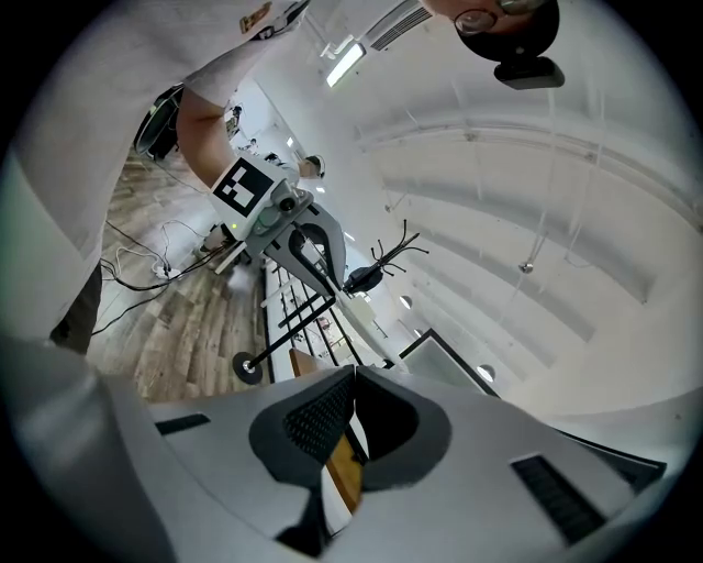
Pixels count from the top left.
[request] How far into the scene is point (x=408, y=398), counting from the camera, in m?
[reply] 0.060 meters
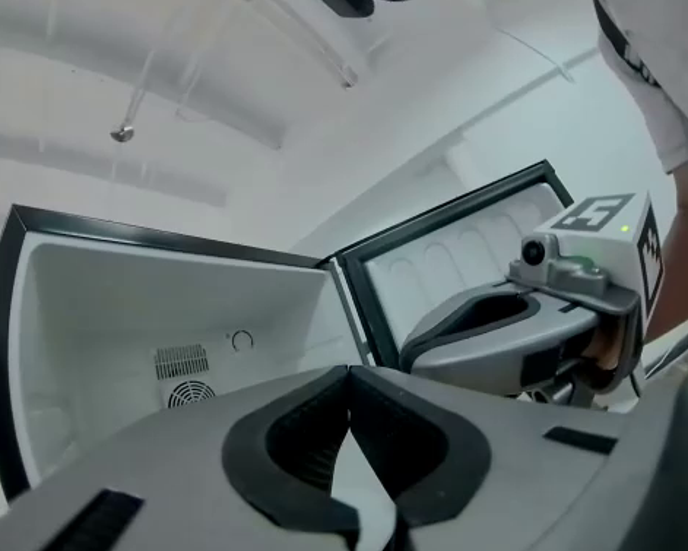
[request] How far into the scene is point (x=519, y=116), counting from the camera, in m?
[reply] 1.472 meters
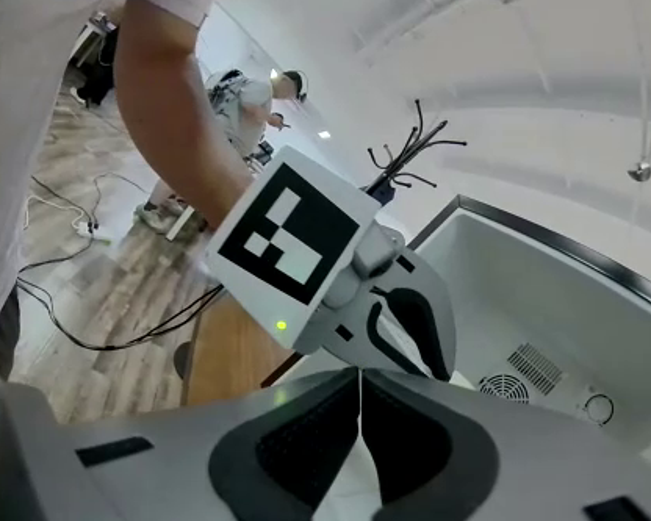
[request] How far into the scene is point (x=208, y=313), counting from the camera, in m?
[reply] 0.517 meters
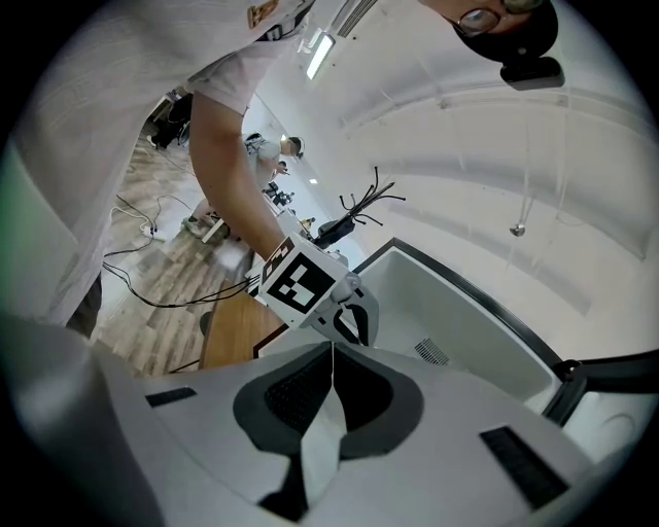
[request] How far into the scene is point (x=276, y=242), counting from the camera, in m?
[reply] 0.230 meters
